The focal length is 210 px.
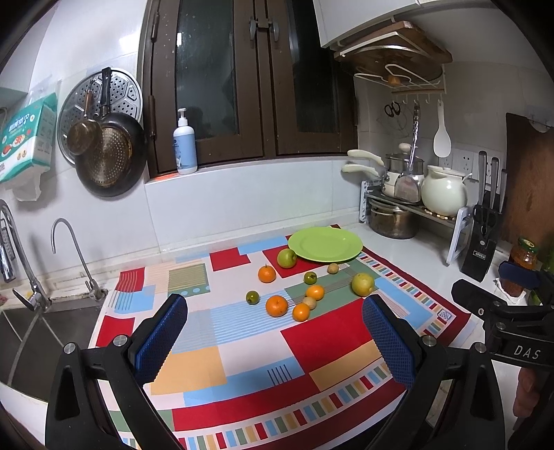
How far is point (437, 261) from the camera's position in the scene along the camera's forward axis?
1.601ft

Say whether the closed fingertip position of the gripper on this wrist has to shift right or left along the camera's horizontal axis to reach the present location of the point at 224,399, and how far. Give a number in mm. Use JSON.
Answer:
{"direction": "left", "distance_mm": 70}

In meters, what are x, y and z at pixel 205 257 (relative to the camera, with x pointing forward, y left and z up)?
(0.597, 0.201, -0.067)

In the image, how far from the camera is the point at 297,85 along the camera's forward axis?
1.979ft

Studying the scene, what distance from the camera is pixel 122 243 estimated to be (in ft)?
1.678

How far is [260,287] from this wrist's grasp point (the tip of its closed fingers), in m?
0.353

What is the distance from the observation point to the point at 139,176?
470 millimetres

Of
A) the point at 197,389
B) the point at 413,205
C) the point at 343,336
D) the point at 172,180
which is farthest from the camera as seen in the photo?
the point at 413,205

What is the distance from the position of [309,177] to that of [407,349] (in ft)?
2.135

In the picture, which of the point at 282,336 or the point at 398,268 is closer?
the point at 282,336

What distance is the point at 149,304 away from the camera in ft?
1.358

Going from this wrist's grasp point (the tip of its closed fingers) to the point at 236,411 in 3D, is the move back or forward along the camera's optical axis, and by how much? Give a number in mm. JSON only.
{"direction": "forward", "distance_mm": 78}

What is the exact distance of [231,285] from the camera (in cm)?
48.5

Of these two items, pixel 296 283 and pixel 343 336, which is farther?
pixel 296 283

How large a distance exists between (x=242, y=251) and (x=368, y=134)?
63.9 cm

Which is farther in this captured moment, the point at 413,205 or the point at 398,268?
the point at 413,205

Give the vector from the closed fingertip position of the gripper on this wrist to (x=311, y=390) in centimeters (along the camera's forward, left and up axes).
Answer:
(10.7, -5.2, -18.3)

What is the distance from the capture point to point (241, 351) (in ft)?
1.018

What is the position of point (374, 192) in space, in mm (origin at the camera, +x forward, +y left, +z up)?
(703, -363, 155)

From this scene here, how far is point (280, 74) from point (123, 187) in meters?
0.593

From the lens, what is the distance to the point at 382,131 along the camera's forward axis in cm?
67.8

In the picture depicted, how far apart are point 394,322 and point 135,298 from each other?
21.32 inches

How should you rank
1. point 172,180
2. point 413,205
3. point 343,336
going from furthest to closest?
point 413,205 → point 172,180 → point 343,336

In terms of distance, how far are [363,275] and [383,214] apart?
330 mm

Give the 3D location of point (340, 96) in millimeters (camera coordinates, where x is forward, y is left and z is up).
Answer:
(661, -251, 530)

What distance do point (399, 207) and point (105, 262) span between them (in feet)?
3.089

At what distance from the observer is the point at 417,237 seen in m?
0.640
